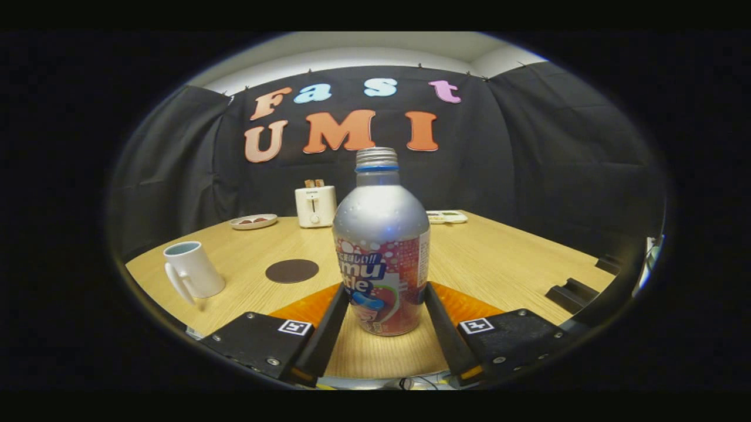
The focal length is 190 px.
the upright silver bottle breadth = 59 millimeters
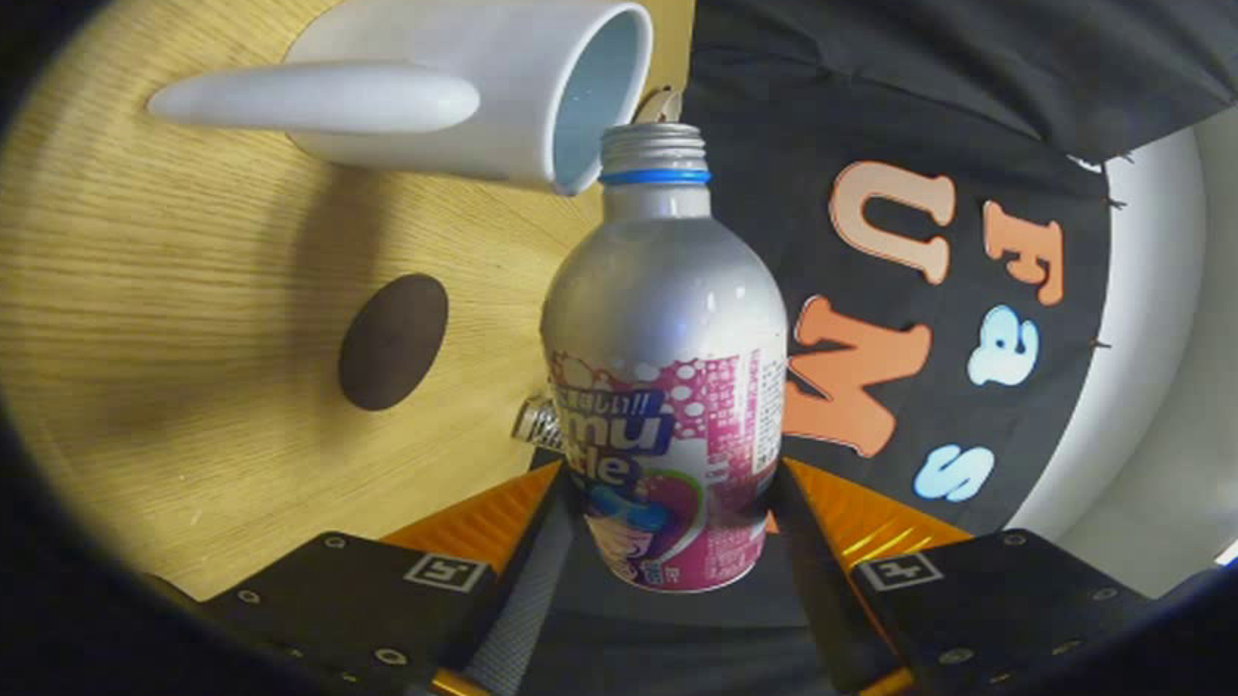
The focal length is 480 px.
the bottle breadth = 59 millimeters
